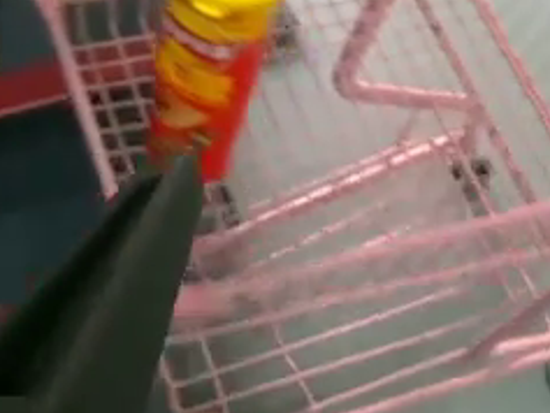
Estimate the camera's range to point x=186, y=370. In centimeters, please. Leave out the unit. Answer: 108.0
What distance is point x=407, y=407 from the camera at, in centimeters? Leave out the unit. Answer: 111.2
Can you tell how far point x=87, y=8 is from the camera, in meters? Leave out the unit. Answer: 0.799
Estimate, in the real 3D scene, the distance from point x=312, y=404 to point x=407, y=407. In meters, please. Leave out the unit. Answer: 0.142
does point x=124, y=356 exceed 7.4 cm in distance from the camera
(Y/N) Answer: Y.
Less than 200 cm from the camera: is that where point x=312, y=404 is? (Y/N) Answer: Y.
